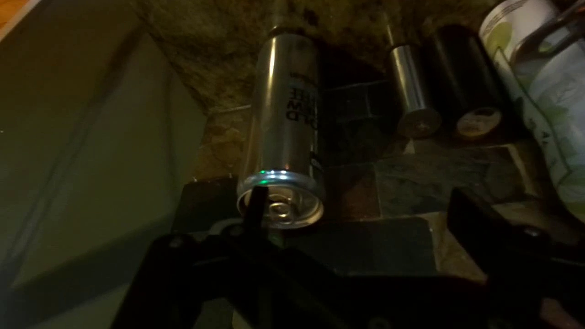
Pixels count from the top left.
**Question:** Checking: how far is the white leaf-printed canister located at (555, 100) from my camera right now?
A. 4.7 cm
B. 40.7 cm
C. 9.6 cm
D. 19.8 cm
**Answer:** D

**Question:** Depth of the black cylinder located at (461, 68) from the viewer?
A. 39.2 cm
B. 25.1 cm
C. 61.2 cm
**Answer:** B

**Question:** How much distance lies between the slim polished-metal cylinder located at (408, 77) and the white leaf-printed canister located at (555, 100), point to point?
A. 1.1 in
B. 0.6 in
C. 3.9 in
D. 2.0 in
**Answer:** C

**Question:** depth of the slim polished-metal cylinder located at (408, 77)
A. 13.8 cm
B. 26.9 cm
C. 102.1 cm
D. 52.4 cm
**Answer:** B

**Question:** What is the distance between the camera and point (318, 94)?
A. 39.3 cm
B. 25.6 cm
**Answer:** B

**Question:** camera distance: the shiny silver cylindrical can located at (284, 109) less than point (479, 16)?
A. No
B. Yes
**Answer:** B

